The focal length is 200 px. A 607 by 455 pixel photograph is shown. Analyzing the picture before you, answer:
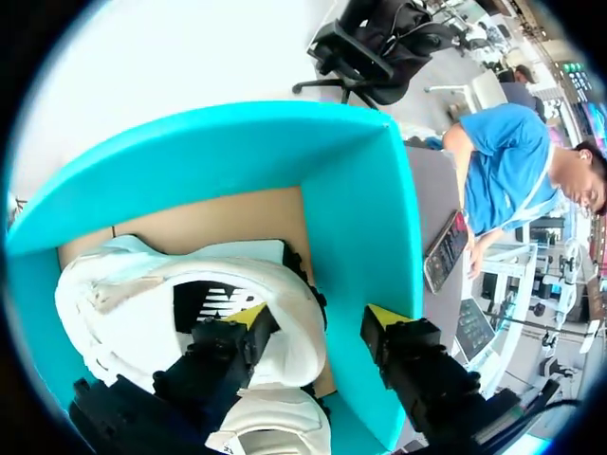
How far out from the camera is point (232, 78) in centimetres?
69.0

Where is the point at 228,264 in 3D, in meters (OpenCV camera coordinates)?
(-0.049, 0.018, 0.102)

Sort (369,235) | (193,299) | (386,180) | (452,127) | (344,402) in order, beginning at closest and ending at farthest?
1. (386,180)
2. (369,235)
3. (193,299)
4. (344,402)
5. (452,127)

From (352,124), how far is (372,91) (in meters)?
0.879

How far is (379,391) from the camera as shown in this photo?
0.115 metres

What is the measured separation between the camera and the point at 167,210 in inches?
5.89

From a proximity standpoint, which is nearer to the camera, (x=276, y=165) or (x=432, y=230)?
(x=276, y=165)

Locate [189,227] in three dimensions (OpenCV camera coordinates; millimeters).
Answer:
(-120, -6, 159)

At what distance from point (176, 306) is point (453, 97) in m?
2.935

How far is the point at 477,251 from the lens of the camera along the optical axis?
0.621 m

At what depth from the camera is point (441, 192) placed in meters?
0.293

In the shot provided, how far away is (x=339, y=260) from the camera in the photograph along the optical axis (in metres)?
0.142

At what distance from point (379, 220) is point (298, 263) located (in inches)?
4.66

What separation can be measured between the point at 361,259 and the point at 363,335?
0.146 feet

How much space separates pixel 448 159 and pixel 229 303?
0.411 meters

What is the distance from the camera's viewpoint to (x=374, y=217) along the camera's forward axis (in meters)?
0.095

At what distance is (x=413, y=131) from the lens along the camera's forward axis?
131.4 centimetres

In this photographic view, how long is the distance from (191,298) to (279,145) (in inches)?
5.03

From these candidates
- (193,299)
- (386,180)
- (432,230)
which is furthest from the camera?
(432,230)

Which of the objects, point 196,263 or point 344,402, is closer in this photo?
point 196,263

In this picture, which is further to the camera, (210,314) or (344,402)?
(344,402)

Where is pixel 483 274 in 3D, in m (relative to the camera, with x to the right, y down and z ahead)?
(2.059, 0.514, 1.811)

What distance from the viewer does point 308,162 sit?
0.119 m
